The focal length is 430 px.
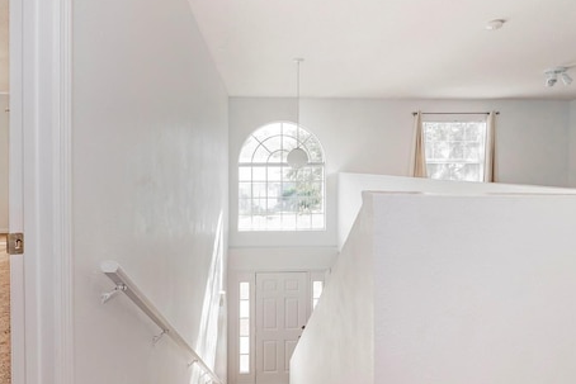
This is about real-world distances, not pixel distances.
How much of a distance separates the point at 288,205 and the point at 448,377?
19.3ft

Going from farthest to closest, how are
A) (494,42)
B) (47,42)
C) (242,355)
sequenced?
(242,355) → (494,42) → (47,42)

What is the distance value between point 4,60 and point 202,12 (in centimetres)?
303

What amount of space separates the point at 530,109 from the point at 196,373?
703cm

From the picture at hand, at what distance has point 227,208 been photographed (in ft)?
21.9

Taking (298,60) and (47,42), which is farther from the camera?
(298,60)

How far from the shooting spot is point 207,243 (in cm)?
420

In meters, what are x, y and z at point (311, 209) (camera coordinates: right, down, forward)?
(0.39, 0.31, 7.26)

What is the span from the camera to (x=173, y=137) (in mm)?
2581

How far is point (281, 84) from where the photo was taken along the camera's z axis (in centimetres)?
610

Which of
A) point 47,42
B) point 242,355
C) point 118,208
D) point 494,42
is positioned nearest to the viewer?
point 47,42

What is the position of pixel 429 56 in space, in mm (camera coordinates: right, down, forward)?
(1559, -1493, 4822)

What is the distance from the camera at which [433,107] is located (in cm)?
736

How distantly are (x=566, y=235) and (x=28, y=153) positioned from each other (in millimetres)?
1687

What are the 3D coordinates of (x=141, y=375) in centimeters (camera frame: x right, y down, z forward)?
(-67, 85, 191)

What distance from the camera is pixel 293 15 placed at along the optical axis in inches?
140

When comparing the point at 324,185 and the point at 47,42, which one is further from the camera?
the point at 324,185

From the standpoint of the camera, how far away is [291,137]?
7231 mm

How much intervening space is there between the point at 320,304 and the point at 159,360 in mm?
894

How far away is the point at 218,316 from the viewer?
207 inches

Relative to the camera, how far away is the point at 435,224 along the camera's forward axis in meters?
1.35

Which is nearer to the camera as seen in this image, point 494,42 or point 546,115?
point 494,42

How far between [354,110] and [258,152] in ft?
5.80
